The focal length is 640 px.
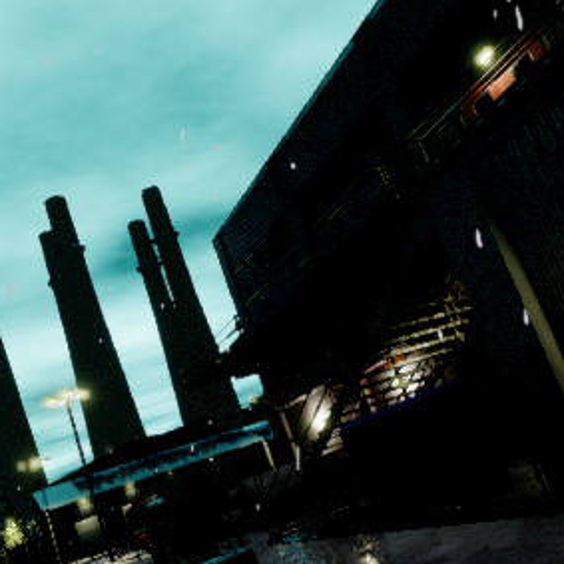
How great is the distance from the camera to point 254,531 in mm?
24339

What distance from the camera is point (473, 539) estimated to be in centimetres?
853

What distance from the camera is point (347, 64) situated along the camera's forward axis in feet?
78.9

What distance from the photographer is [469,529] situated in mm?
9301

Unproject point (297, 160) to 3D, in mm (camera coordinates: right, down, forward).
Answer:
(711, -5051, 27911)

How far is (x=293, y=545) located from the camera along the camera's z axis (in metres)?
14.7

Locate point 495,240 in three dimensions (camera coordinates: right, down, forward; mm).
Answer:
(2976, -531, 8932)

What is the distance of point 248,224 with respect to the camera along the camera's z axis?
3281 centimetres

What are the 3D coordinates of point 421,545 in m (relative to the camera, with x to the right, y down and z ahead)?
(2.13, 4.04, 9.38)

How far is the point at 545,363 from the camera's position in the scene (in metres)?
8.50

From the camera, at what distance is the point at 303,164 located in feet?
90.5

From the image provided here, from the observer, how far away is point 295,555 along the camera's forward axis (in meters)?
13.0
